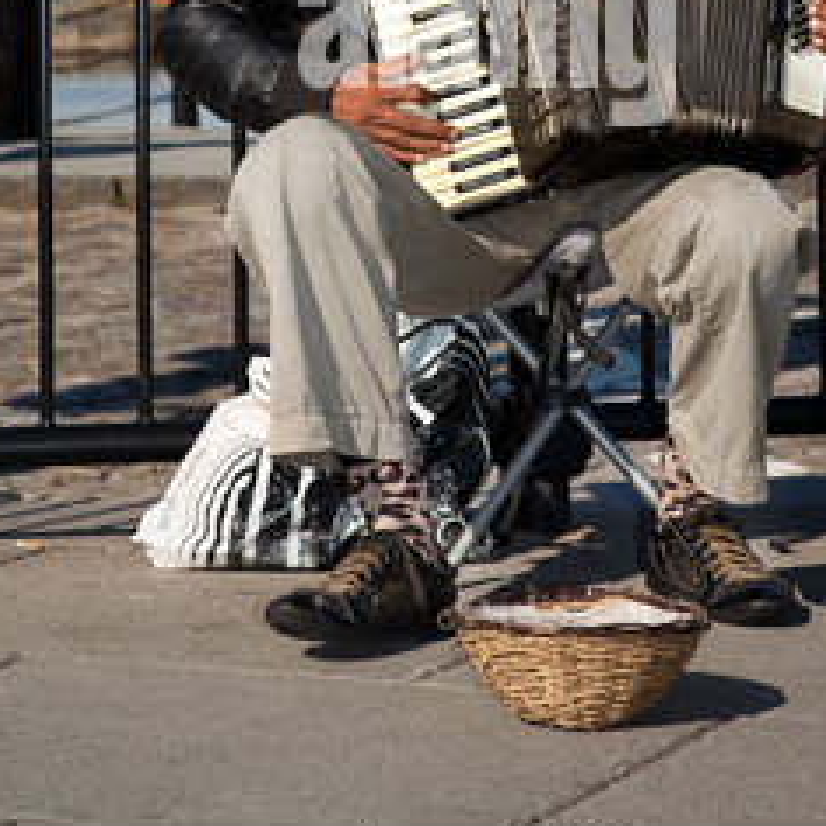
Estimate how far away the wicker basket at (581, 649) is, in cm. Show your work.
Opposite edges: (452, 617), (708, 627)
Real size ≈ 31.5 cm
Apparent size = sqrt((708 - 452)^2 + (627 - 617)^2) = 256 px
Focal length ≈ 2400 px
Depth = focal length * real size / apparent size = 2400 * 31.5 / 256 = 295.3 cm
